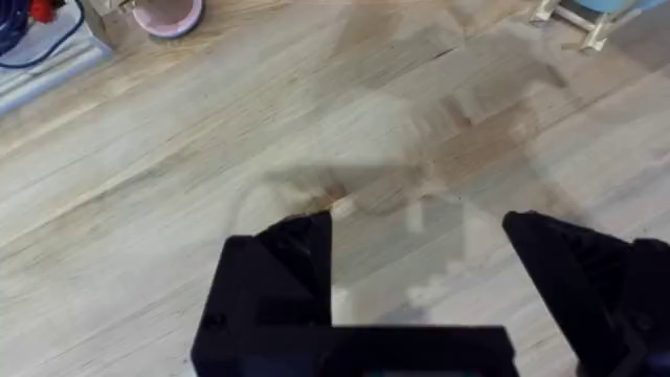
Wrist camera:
1. In this image, is the spot at pixel 356,313 over 20 cm away from the camera?
[A] No
[B] Yes
[B] Yes
2. What's the camera depth reading for the spot at pixel 333,23?
[A] 21.1 cm
[B] 44.3 cm
[C] 93.2 cm
[B] 44.3 cm
3. What's the as-the-crow-flies distance from the spot at pixel 333,23 to the spot at pixel 169,257?
[A] 320.8 cm
[B] 32.7 cm
[C] 70.1 cm
[D] 149.9 cm
[B] 32.7 cm
4. What is the distance between the camera and the spot at pixel 270,113?
[A] 18.6 cm
[B] 28.6 cm
[C] 67.4 cm
[D] 43.9 cm
[D] 43.9 cm
5. what is distance between the spot at pixel 356,313 and the spot at pixel 557,200
[A] 69.3 cm
[B] 26.2 cm
[C] 42.6 cm
[B] 26.2 cm
